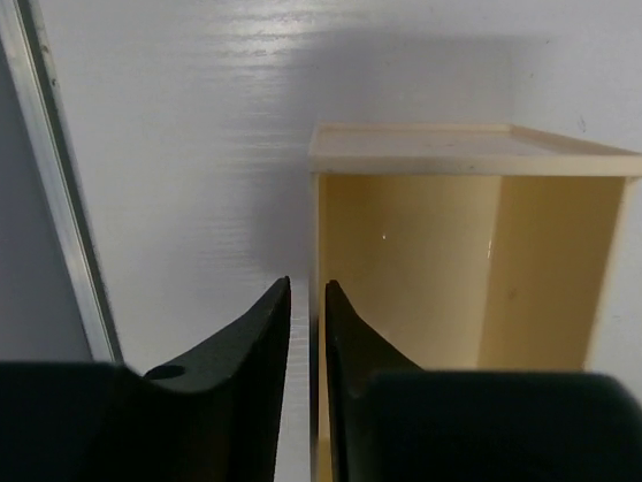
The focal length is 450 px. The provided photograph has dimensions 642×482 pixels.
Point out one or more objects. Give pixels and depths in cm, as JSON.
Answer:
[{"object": "pale wooden box", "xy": [464, 255], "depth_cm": 17.7}]

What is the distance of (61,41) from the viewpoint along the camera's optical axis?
0.151 meters

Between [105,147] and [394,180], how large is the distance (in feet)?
0.350

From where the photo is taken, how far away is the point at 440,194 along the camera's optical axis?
16.8 centimetres

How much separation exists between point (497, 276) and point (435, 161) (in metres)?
0.092

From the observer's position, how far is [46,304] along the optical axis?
0.615 feet

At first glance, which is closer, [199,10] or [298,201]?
[199,10]

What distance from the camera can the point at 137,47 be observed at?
15.1 cm

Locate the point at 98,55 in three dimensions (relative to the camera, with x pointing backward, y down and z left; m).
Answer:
(-0.152, -0.063, 0.076)

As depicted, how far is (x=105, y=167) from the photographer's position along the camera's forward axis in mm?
166

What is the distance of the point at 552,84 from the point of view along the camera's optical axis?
15.6 cm

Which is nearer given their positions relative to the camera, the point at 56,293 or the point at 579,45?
the point at 579,45

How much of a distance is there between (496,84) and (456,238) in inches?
2.27

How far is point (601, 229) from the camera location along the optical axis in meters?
0.118

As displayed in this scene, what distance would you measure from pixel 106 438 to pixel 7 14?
0.170m

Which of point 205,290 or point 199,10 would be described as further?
point 205,290

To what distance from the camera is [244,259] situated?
0.180 metres

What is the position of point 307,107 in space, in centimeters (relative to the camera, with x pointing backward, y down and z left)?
(-15.9, -4.7, 0.5)
